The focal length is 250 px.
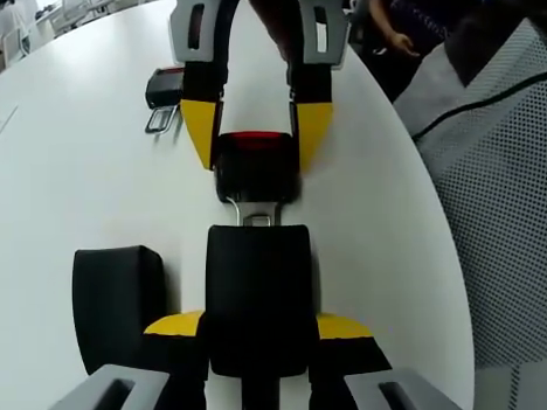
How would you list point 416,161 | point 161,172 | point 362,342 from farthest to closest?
point 416,161
point 161,172
point 362,342

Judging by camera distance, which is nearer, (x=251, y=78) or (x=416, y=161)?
(x=416, y=161)

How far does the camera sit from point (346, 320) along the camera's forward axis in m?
0.099

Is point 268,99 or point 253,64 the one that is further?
point 253,64

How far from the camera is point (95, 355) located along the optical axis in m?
0.084

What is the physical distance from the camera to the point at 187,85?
0.129m

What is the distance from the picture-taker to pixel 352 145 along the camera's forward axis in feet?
0.636

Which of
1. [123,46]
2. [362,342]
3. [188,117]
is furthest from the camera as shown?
[123,46]

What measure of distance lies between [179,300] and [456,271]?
0.636ft

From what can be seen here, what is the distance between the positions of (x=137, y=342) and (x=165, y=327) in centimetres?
2.7

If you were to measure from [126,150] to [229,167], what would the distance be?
4.02 inches

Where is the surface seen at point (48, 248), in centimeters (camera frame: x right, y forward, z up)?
(-17.2, 13.1, -3.6)

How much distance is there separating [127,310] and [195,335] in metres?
0.043

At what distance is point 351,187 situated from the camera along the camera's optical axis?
174 mm

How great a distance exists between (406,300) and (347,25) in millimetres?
173

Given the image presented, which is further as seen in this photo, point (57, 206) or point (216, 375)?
point (57, 206)

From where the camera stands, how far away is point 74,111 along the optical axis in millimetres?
203

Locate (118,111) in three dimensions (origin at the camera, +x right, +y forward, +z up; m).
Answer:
(-0.154, 0.201, 0.093)

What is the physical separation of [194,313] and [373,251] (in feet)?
0.375

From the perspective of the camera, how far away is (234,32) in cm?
29.2

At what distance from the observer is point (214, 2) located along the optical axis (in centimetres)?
10.2

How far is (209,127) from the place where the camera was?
0.471 ft

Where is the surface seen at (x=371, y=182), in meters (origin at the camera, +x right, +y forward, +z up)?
(0.074, 0.177, 0.016)
